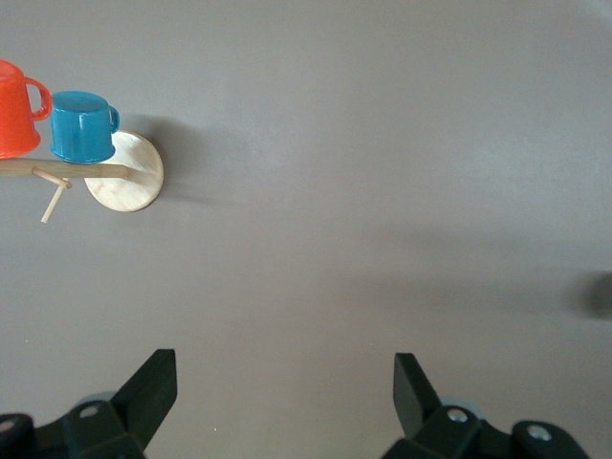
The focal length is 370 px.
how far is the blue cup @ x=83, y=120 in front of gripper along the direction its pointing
299mm ahead.
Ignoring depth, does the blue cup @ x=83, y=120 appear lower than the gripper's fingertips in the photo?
No.
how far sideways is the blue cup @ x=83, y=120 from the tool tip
265mm left or so.
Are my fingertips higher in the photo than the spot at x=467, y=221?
No.
